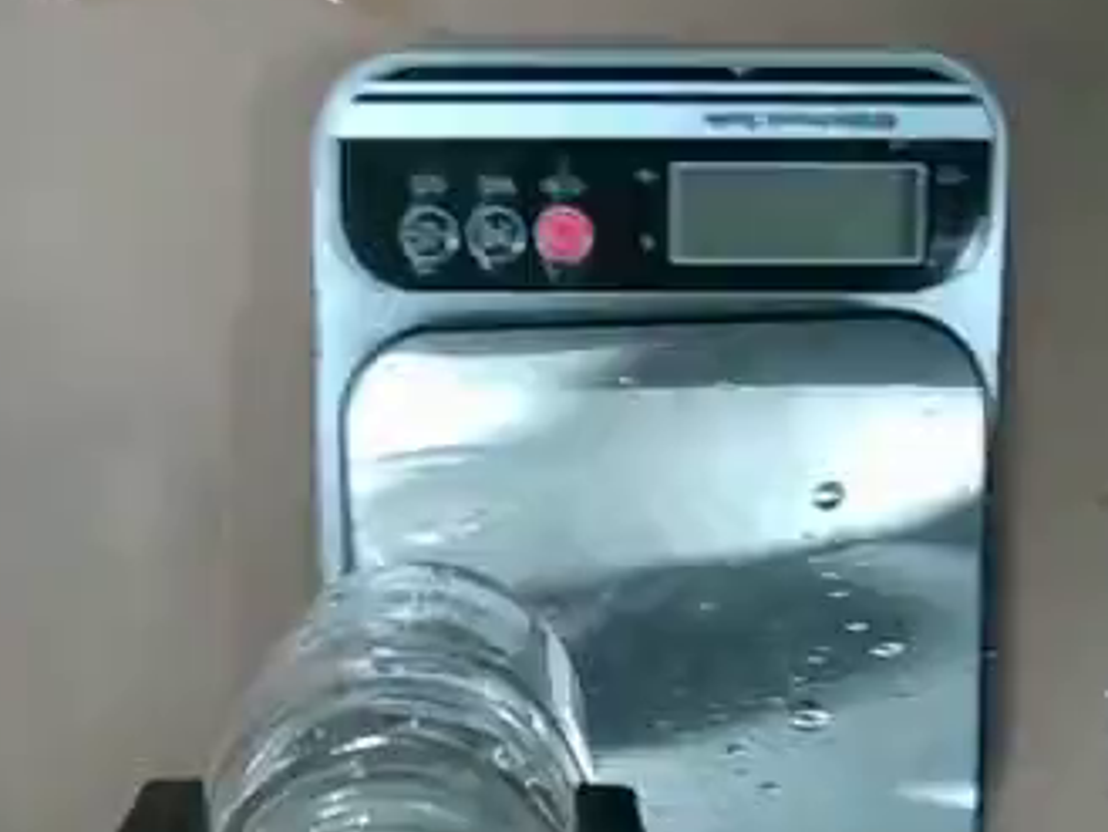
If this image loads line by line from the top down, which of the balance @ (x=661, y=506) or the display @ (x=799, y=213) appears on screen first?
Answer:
the display
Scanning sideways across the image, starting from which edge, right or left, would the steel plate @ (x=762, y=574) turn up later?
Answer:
left
